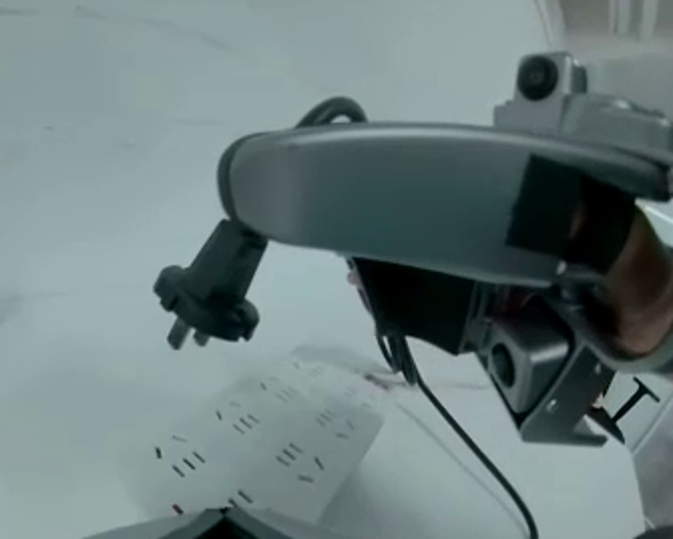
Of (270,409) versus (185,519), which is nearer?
(185,519)

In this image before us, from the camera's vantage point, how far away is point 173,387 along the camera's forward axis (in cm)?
18.0

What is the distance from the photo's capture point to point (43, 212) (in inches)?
8.94

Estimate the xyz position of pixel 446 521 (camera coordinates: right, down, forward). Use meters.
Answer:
(0.079, 0.141, 0.148)

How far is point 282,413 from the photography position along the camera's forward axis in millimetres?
157

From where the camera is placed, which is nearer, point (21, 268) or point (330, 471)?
point (330, 471)

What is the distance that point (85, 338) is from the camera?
7.66 inches

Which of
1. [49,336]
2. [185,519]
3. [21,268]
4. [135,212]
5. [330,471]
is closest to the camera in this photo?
[185,519]

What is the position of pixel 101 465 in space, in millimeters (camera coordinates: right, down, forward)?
(-115, 95, 99)

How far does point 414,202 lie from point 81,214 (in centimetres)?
34.7

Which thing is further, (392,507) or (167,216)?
(167,216)

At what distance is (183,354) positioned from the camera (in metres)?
0.223

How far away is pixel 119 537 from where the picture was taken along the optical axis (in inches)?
1.85

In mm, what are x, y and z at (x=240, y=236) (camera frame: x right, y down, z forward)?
(-25, -10, 82)

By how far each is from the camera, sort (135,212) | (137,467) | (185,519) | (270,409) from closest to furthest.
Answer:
(185,519) → (137,467) → (270,409) → (135,212)

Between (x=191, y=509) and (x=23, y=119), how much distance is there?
36.6cm

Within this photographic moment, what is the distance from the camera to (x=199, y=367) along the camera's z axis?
215mm

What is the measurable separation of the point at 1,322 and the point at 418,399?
1.341 ft

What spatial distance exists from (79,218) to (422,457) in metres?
0.398

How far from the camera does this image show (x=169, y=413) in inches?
6.09

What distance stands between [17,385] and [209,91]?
37.6 centimetres

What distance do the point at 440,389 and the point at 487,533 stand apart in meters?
0.172

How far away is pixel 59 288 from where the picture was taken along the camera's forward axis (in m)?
0.251
